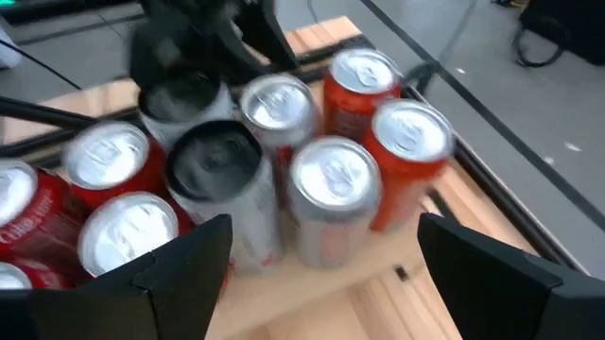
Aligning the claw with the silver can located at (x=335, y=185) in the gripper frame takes 0.5 inches right and 0.9 inches down.
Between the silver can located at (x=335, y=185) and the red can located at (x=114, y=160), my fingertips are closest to the silver can.
